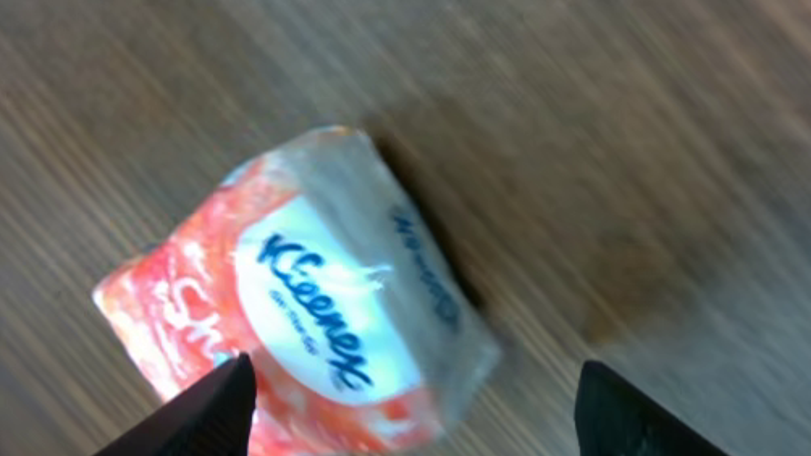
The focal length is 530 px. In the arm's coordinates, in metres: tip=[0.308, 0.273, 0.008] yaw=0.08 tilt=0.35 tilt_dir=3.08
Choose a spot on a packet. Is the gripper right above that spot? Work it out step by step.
Packet: pixel (296, 277)
Where the gripper would land: (414, 384)
Offset right in the image ≈ -0.017 m
Offset up in the image ≈ 0.023 m
Image right, in the arm's axes = (cos(yaw), sin(yaw)) = (cos(0.08), sin(0.08)) = (0.997, 0.080)
Image up, in the arm's axes = (-sin(yaw), cos(yaw)) = (-0.080, 0.997)
Move = offset right * image right + offset up * image up = -0.017 * (0.997, 0.080) + 0.023 * (-0.080, 0.997) = (-0.019, 0.022) m
Goal = tip + move = (0.308, 0.273) + (-0.019, 0.022) = (0.289, 0.295) m
Distance to move = sqrt((-0.019)^2 + 0.022^2) = 0.029 m
Lined up (within 0.02 m)? 0.029 >= 0.02, so no
